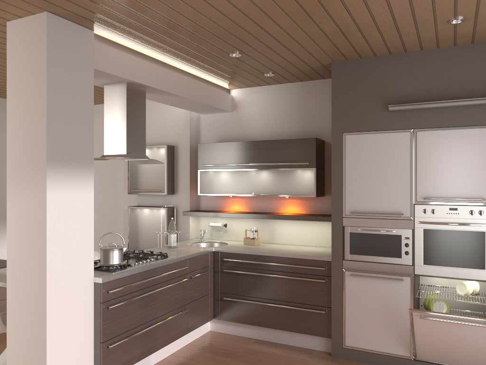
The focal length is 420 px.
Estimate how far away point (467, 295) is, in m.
3.651
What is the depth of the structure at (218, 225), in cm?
502.9
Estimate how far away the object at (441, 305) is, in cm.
364.3
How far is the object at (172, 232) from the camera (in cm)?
445.2
